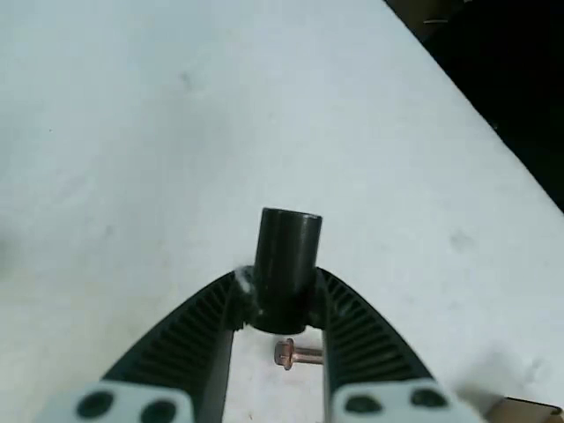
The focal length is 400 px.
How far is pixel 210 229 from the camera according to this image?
268 mm

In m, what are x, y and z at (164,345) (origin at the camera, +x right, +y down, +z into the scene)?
(-0.029, 0.031, 0.093)

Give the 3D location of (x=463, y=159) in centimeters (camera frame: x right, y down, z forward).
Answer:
(13.3, -4.0, 30.5)

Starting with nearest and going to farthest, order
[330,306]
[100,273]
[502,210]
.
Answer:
[330,306]
[100,273]
[502,210]

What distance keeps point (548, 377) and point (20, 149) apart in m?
0.389

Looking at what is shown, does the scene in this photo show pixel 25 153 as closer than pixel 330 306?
No

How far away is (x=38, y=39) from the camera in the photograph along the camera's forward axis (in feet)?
0.913

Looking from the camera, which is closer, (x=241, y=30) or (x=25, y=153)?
(x=25, y=153)

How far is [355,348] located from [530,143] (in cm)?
31.8

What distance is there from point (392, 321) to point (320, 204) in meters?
0.093

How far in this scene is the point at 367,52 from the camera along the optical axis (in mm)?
316

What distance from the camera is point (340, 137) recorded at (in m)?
0.295

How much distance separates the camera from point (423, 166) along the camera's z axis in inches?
11.76

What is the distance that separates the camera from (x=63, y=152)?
264 mm

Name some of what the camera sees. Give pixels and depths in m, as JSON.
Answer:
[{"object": "copper bolt", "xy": [295, 354], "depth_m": 0.245}, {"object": "black sleeve", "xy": [289, 247], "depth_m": 0.117}]

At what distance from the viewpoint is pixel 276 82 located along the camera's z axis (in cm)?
29.9

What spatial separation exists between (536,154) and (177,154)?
0.287 meters

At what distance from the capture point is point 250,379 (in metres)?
0.249
